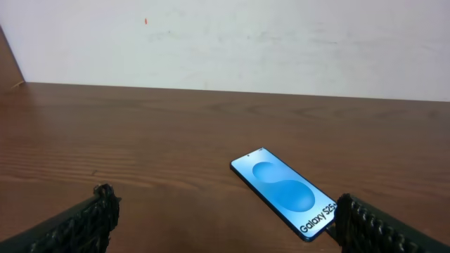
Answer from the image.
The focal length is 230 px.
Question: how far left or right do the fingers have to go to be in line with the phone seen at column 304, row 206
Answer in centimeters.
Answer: My estimate is 9.9 centimeters right.

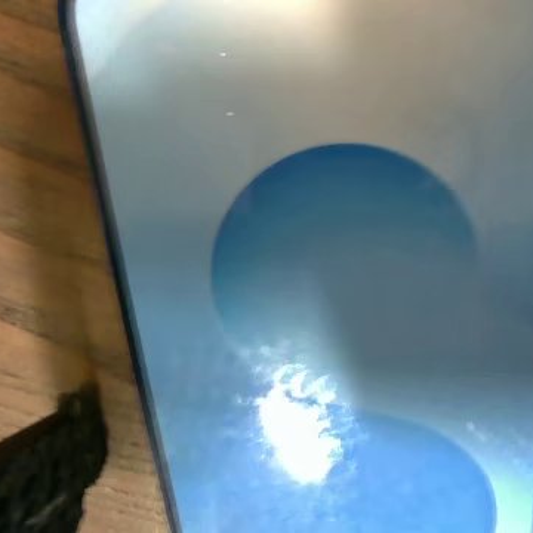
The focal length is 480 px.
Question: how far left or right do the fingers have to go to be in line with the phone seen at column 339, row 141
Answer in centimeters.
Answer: My estimate is 0.4 centimeters right.

